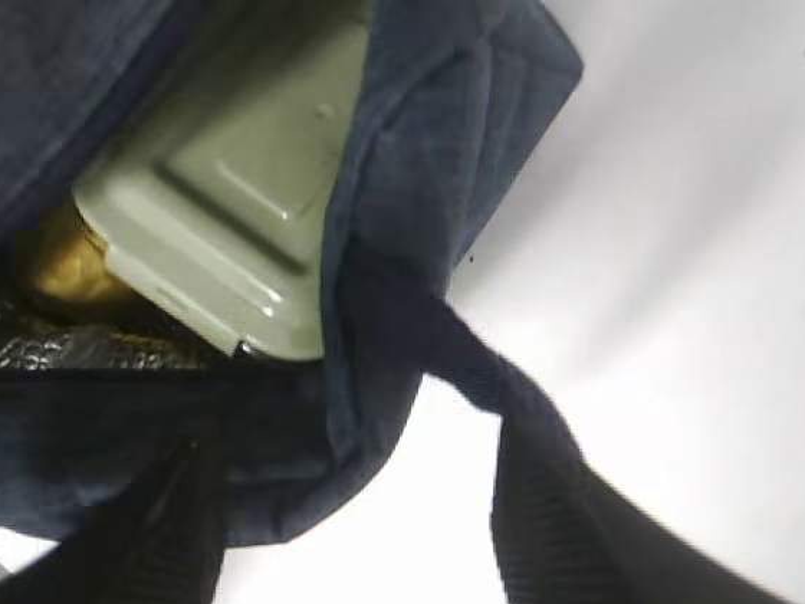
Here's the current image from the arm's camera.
Say how the jaws should travel, in their own frame, to arrive at the bag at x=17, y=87.
0.060 m left; 0.058 m up; 0.035 m forward
